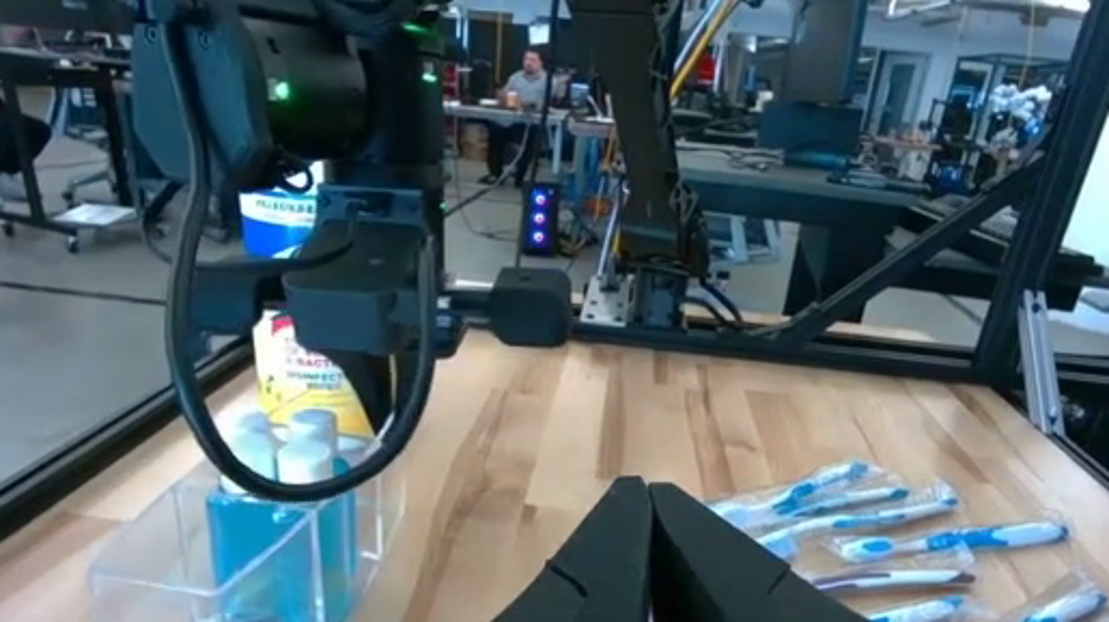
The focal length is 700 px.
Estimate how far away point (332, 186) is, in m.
0.306
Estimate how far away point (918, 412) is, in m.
0.671
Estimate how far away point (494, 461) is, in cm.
50.5
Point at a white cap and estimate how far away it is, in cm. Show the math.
Position in the image: (306, 457)
Edges: (276, 461), (332, 461)
Span in the image = 332 − 276 = 56 px
True span ≈ 2.4 cm
Depth = focal length × true span ÷ span in the image = 700 × 2.4 ÷ 56 = 30.0 cm
